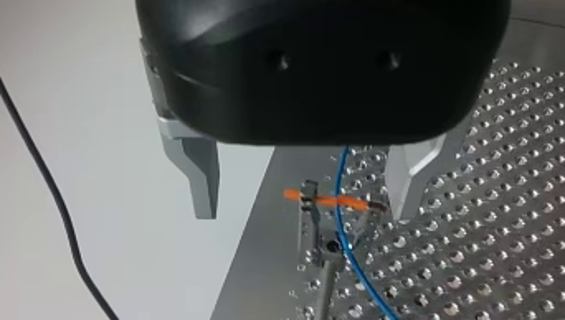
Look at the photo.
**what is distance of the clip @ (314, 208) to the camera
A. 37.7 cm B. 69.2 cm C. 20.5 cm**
C

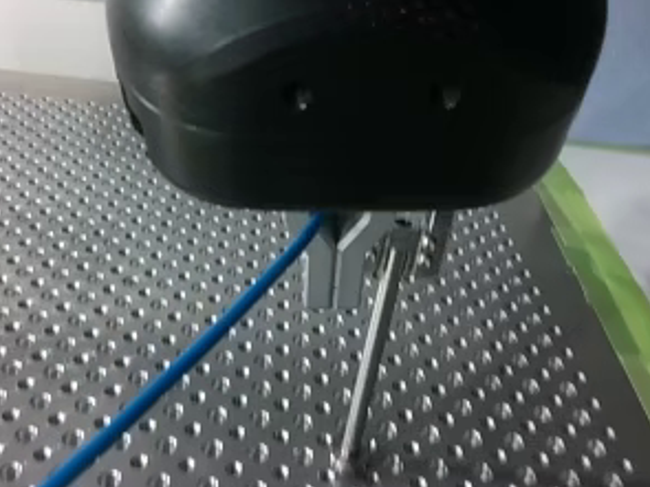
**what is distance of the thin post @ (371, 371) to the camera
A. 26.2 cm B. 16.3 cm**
A

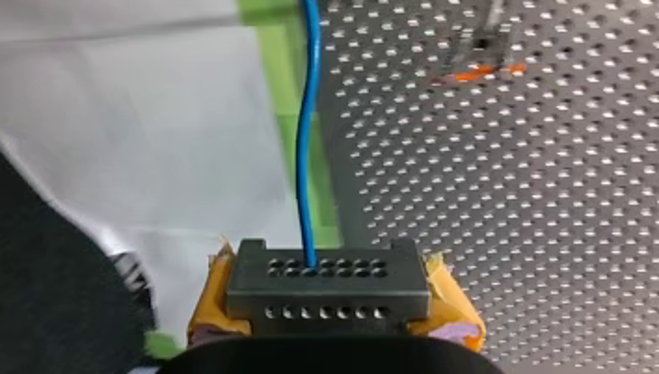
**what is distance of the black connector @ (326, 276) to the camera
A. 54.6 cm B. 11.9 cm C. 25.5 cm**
B

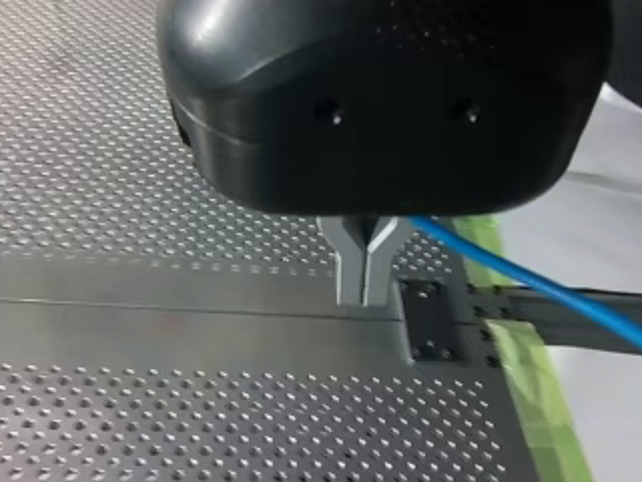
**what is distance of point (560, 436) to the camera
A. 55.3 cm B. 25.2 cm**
A

